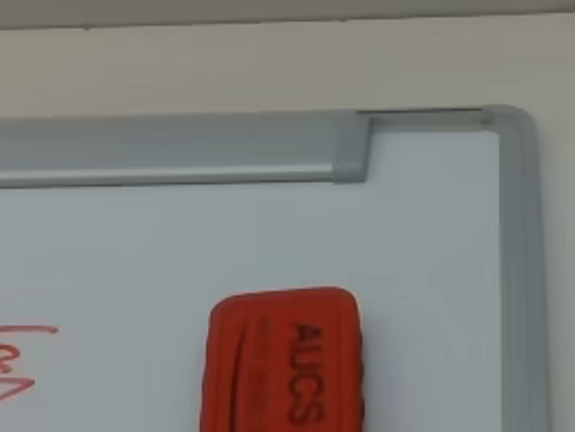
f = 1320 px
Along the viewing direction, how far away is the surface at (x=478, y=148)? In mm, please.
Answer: 580
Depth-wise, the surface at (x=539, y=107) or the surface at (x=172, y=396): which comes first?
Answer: surface at (x=172, y=396)
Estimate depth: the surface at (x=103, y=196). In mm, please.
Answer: 586
